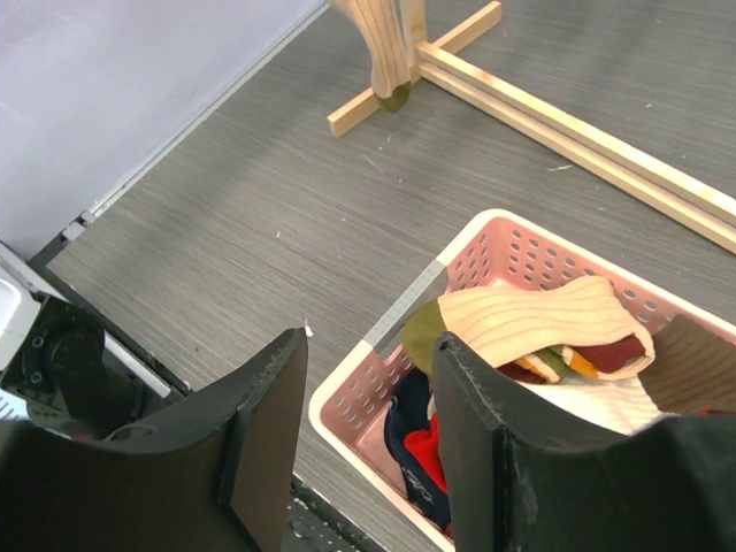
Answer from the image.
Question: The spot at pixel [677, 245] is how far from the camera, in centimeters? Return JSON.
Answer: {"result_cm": 41.7}

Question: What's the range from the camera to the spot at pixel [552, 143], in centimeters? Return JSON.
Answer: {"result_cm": 48.9}

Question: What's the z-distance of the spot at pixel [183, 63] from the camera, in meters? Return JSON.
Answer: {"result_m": 0.684}

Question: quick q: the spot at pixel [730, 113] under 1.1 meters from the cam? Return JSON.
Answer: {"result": true}

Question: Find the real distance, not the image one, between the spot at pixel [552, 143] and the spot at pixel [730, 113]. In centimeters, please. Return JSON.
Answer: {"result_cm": 17.8}

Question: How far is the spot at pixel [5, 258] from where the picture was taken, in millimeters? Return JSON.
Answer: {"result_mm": 579}

